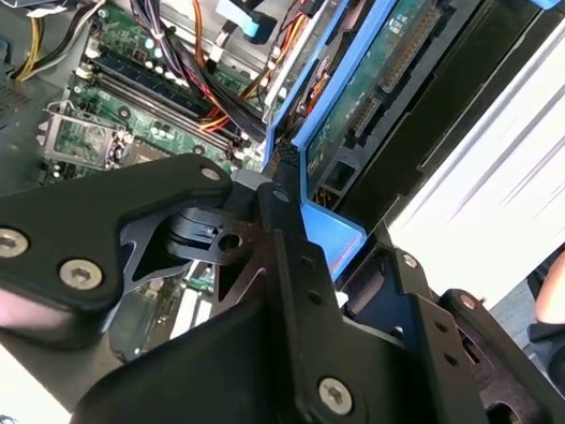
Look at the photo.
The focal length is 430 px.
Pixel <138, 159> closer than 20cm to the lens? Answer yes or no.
No
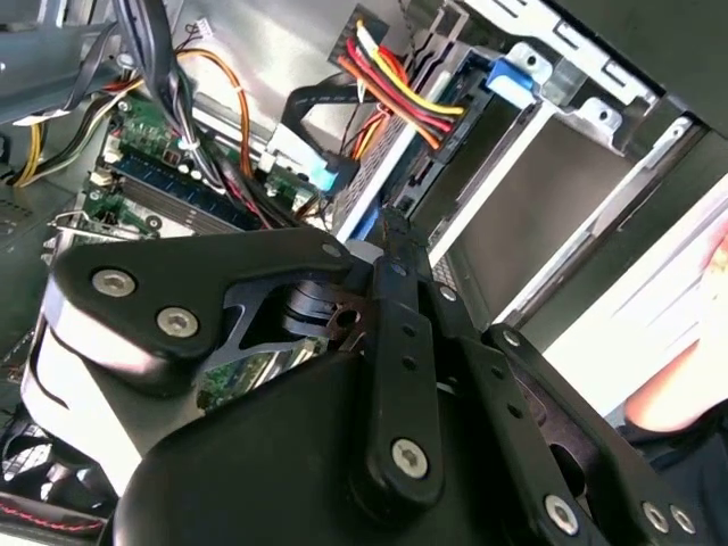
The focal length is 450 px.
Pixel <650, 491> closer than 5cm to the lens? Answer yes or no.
No
